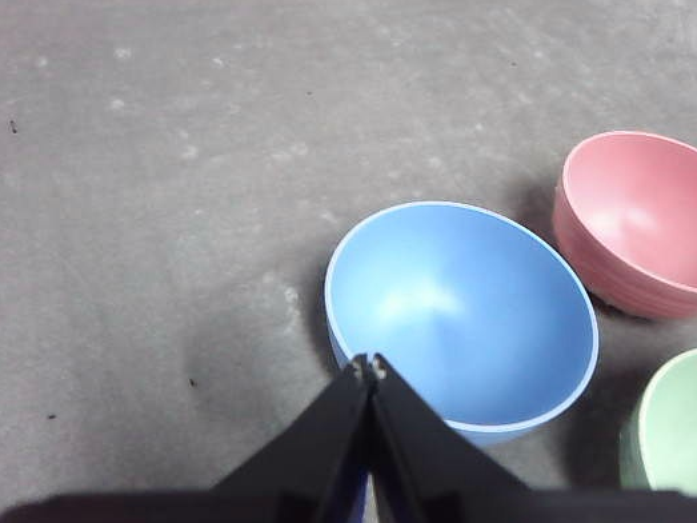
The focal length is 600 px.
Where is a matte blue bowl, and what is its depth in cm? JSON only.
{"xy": [443, 287], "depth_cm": 40.1}
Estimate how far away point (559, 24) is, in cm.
70.9
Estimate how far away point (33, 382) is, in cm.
34.2
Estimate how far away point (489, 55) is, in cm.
64.5
